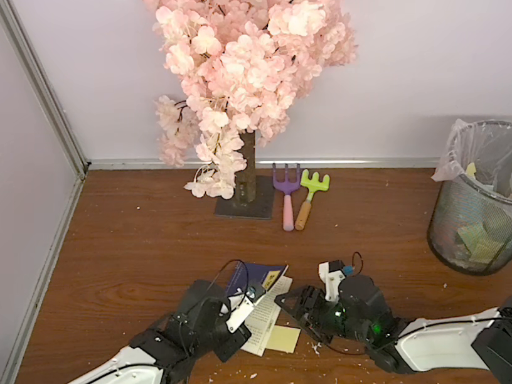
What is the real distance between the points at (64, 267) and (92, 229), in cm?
11.2
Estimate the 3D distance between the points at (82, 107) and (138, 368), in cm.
79.8
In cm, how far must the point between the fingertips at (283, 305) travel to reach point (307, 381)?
15.0
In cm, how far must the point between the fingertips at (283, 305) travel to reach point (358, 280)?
20.4
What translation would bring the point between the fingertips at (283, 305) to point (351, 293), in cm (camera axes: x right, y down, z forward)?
10.3, -5.7, -16.9
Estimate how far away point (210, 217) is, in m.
1.137
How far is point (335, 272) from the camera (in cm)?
86.3
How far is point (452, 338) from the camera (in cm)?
57.6
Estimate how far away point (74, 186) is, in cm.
127.0
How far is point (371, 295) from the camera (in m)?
0.707
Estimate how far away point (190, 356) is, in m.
0.659
